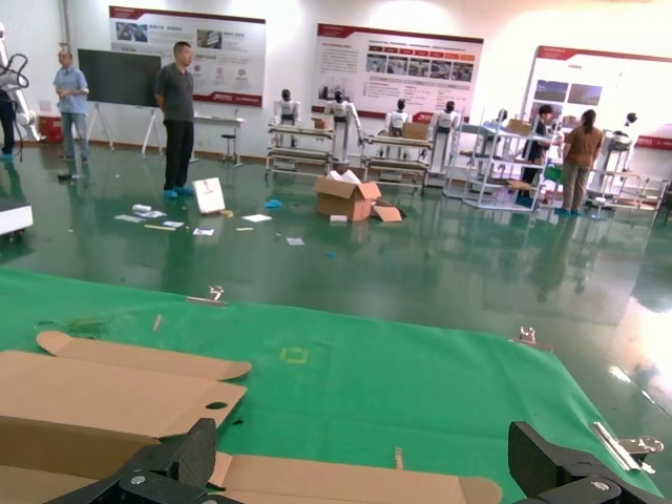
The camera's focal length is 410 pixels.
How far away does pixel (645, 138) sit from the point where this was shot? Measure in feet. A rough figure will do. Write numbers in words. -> Sixteen feet.
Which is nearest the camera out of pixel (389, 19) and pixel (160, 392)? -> Pixel (160, 392).
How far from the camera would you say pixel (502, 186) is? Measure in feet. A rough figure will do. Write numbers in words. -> Seventeen feet.
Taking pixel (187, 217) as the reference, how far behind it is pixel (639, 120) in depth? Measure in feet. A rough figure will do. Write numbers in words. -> Three feet.
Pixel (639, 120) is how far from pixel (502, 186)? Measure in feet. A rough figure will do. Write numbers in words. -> Six feet.
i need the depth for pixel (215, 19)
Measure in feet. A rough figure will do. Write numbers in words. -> Eighteen feet.
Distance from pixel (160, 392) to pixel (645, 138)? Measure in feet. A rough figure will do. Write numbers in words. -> Twenty feet.
